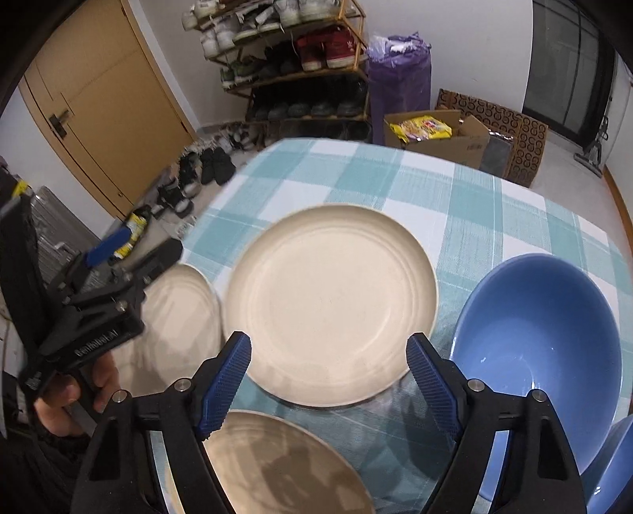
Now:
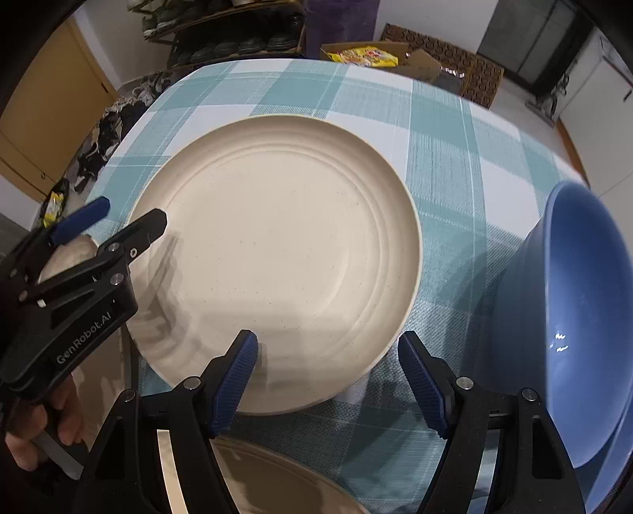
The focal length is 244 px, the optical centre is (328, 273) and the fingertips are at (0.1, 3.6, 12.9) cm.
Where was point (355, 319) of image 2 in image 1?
[388, 355]
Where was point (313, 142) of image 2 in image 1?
[372, 227]
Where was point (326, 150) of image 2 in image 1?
[381, 234]
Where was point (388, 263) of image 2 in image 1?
[416, 320]
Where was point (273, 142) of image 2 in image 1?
[343, 224]
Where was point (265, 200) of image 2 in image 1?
[338, 267]
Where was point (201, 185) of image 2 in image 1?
[292, 250]
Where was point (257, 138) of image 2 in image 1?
[332, 220]
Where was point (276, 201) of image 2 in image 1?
[345, 269]
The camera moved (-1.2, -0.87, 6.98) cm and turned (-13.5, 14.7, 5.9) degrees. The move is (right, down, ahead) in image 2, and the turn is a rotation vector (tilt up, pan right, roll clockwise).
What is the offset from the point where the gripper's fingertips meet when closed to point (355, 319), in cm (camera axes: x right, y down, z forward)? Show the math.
Same point in image 1: (388, 355)
Lens distortion: too large to triangulate
Depth ≈ 13.5 cm
Right of the camera = (x - centre x) * depth / focal length = (355 - 328) * 13.5 / 244 = 1.5 cm
Down from the camera = (y - centre y) * depth / focal length = (319 - 273) * 13.5 / 244 = 2.5 cm
Offset = (right, down, depth) - fingertips = (1.5, 2.5, 13.5) - (0.1, 3.6, 12.9) = (1.4, -1.1, 0.6) cm
Between the fingers? maybe
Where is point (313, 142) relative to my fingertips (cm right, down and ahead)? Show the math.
Same point in image 1: (372, 227)
Lens distortion: too large to triangulate
Depth ≈ 15.6 cm
Right of the camera ≈ -1.0 cm
Down from the camera ≈ -9.4 cm
Offset = (right, down, depth) - fingertips = (-1.0, -9.4, 15.6) - (0.1, 3.6, 12.9) = (-1.1, -13.0, 2.7) cm
Between the fingers? no
